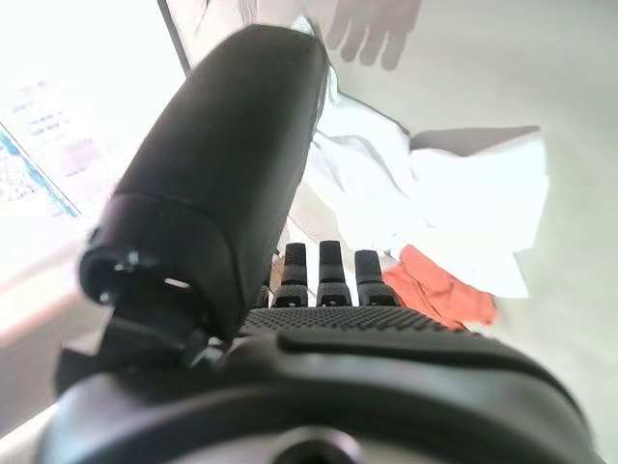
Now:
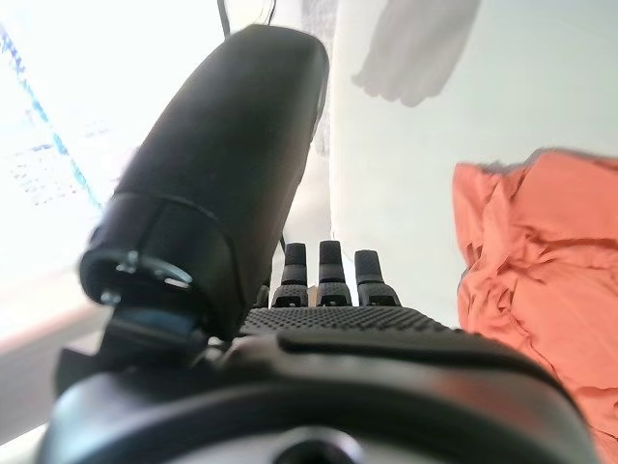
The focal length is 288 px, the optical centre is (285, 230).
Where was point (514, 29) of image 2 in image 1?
[366, 67]
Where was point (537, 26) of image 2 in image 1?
[378, 67]
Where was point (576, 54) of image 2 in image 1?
[398, 89]
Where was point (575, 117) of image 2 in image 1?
[401, 129]
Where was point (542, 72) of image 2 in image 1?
[383, 99]
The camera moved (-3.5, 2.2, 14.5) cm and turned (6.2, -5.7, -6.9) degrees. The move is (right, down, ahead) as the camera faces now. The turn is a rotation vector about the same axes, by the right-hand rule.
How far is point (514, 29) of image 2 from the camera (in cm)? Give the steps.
Same point in image 1: (366, 67)
Lens distortion: small
With the camera's turn undone = (366, 67) rotated by (-6.2, 5.7, 6.9) degrees = (410, 113)
Disparity in x = 410 - 514 = -104 px
Pixels from centre = 410 - 285 = 125 px
Depth = (focal length * move right - pixels from centre * move ahead) / disparity = (288 * (-3.5) - 125 * 14.5) / (-104) = (-1008 - 1812.5) / (-104) = -2820.5 / (-104) = 27.1 cm
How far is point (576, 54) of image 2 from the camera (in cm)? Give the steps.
Same point in image 1: (398, 89)
Lens distortion: too large to triangulate
Depth: about 22.9 cm
